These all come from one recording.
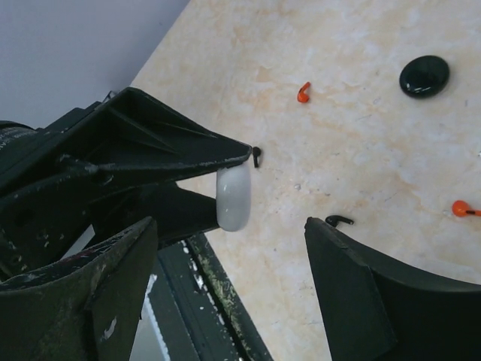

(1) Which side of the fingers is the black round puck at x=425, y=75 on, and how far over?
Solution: right by 20.8 cm
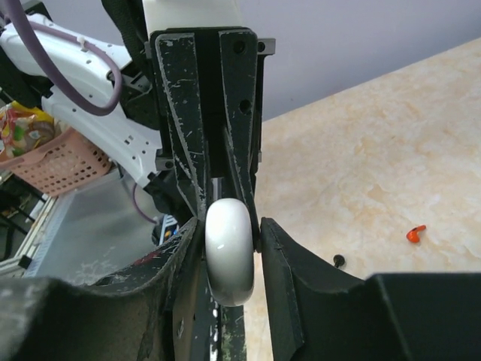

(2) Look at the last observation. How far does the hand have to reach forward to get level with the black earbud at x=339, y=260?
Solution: approximately 10.1 cm
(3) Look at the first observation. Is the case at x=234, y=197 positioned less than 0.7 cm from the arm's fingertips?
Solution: no
